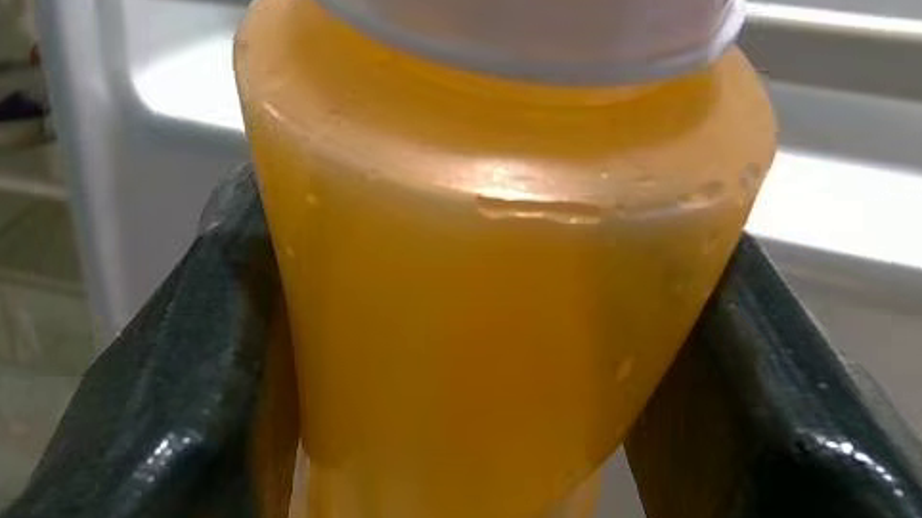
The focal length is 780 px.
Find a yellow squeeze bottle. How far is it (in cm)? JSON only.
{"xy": [509, 125], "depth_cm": 5.6}
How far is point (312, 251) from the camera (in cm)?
6.1
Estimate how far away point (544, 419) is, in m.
0.066
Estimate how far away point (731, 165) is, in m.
0.060
